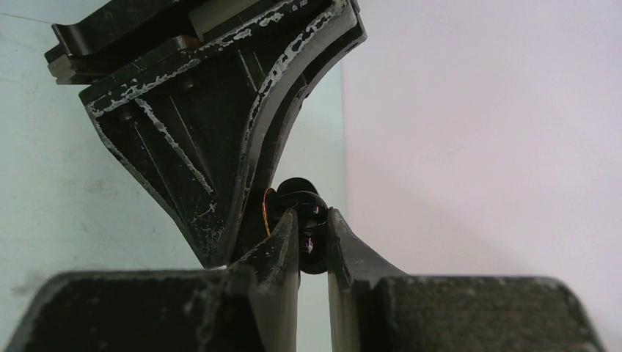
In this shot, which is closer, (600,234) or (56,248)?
(56,248)

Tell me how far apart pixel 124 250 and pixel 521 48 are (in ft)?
2.66

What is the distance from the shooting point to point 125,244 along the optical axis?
307 millimetres

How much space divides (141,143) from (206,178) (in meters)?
0.03

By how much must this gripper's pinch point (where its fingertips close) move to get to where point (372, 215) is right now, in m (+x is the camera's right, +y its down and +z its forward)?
(0.146, 0.079, 0.638)

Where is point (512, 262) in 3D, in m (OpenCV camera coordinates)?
(0.396, 0.172, 0.623)

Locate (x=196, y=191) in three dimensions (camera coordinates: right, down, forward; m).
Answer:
(-0.046, 0.006, 0.124)

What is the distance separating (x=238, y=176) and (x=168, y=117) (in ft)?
0.11

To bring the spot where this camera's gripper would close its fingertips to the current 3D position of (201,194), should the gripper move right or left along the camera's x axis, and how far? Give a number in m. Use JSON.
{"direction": "left", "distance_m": 0.044}

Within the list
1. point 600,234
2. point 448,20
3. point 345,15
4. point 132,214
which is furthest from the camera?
point 448,20

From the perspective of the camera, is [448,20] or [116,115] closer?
[116,115]

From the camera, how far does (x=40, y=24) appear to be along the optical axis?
10.38 inches

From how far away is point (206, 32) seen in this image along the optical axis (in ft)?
0.32

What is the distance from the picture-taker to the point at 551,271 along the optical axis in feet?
1.94

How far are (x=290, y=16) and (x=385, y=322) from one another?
0.08m

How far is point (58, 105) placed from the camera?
0.27 m

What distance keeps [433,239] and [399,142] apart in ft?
0.80

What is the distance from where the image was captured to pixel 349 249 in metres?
0.09

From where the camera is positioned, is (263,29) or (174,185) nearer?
(263,29)

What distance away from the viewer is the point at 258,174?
0.479 feet

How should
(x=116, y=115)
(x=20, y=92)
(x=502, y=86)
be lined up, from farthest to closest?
1. (x=502, y=86)
2. (x=20, y=92)
3. (x=116, y=115)

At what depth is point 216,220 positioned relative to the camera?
0.13 meters

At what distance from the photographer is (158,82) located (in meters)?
0.10

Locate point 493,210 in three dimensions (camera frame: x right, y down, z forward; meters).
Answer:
(0.375, 0.070, 0.655)

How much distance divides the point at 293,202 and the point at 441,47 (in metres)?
0.77

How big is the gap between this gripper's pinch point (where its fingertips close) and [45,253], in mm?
241

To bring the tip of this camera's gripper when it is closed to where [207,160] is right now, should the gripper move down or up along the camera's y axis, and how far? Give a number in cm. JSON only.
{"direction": "up", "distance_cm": 2.4}
